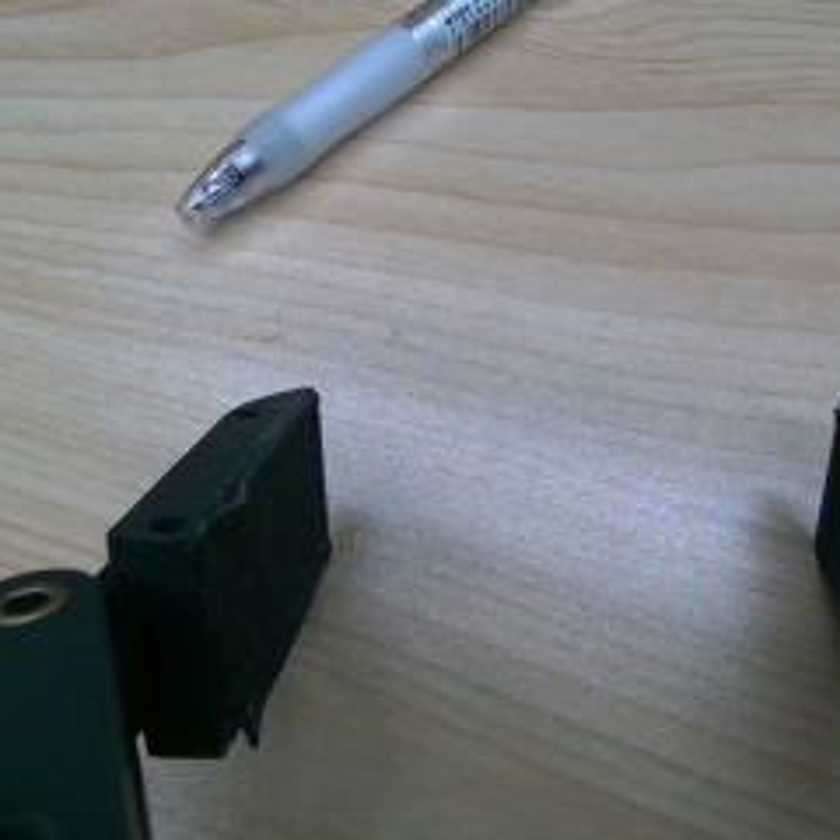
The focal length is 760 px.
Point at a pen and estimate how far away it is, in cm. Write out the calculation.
Location: (425, 40)
Edge pixels: (325, 70), (363, 121)
Size in the image = sqrt((363 - 325)^2 + (121 - 70)^2) = 64 px
Physical size ≈ 1.1 cm
Depth = focal length * physical size / size in the image = 760 * 1.1 / 64 = 13.1 cm
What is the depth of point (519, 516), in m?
0.108
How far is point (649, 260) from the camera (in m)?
0.129
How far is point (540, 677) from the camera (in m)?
0.097
